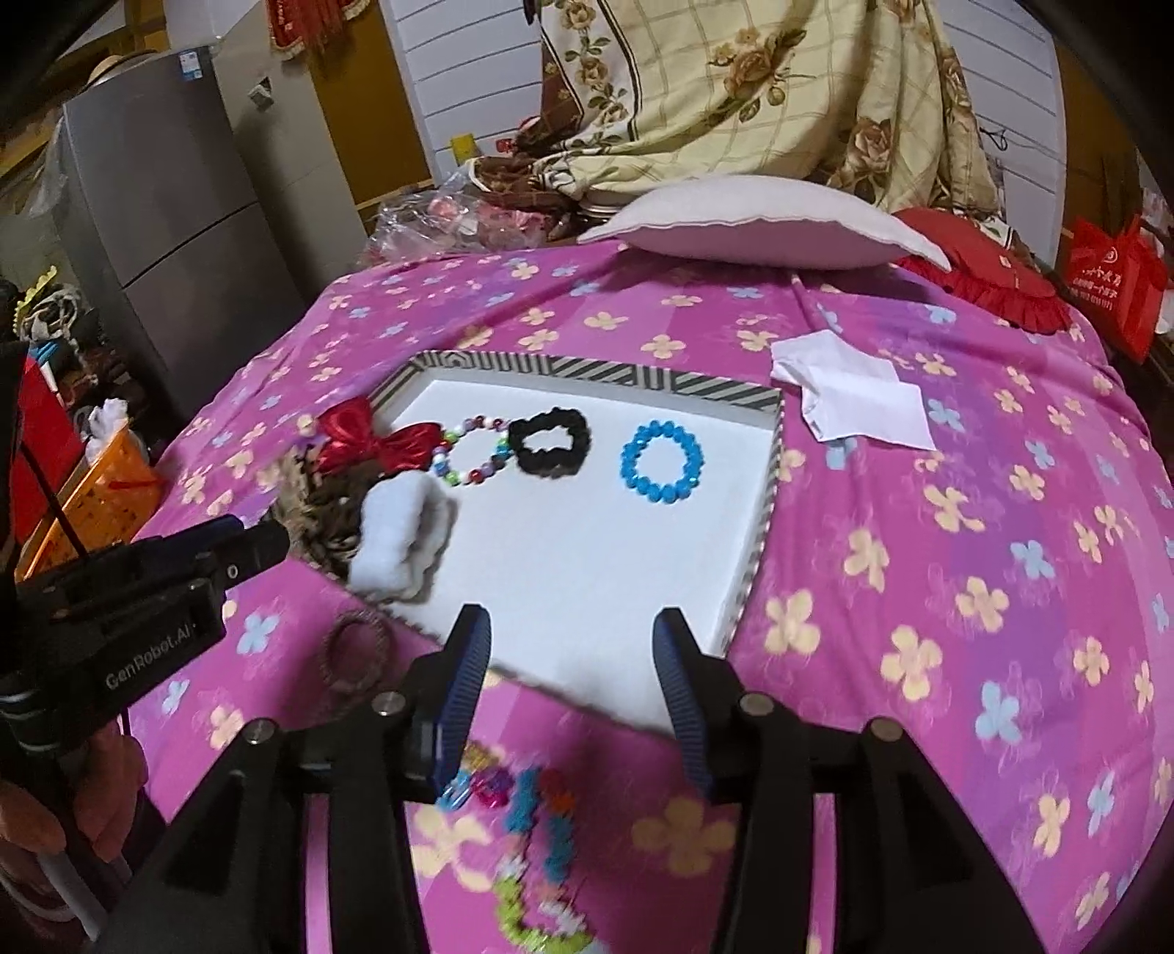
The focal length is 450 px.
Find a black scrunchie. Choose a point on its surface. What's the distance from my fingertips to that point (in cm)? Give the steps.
Where the fingertips would meet: at (570, 625), depth ≈ 12.9 cm
Black scrunchie: at (560, 461), depth ≈ 29.8 cm
Forward = object depth − fingertip depth = 29.8 − 12.9 = 16.9 cm
Right of the fingertips ≈ -0.5 cm
Down from the fingertips ≈ -6.3 cm
Straight-line distance = √(forward² + right² + down²) = √(16.9² + (-0.5)² + (-6.3)²) = 18.0 cm
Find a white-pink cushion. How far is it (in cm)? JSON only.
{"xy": [743, 220], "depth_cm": 37.6}
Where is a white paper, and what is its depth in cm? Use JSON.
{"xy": [853, 392], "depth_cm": 28.1}
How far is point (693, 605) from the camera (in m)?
0.224
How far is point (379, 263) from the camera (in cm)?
86.6
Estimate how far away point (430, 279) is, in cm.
68.1
